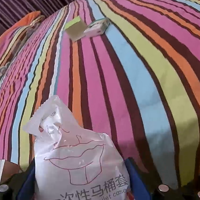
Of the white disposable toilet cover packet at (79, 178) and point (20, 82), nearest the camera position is the white disposable toilet cover packet at (79, 178).
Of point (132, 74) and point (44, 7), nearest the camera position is point (132, 74).
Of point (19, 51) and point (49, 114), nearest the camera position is point (49, 114).
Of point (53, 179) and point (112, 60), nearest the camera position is point (53, 179).
